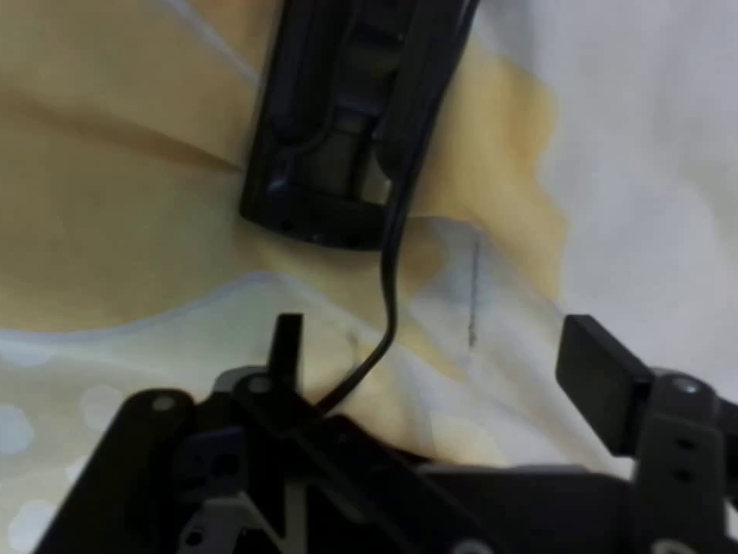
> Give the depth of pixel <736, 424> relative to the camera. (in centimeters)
Maybe 11.9 cm.
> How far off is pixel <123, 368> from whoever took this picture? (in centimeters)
Somewhere near 15.9 cm.
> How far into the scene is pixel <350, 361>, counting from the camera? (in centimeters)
19.1 cm, roughly.
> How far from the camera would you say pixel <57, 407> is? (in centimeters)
15.8 cm or so.
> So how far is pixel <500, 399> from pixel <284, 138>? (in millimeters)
I'd say 125 mm.
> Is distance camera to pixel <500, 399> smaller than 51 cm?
Yes.
